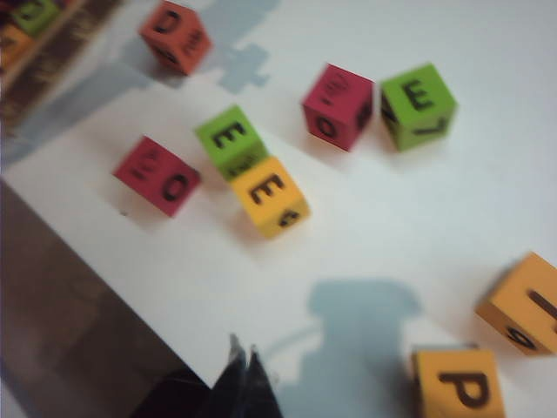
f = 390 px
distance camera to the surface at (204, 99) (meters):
0.462
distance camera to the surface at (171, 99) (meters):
0.471
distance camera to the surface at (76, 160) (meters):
0.467
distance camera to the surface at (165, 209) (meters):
0.398
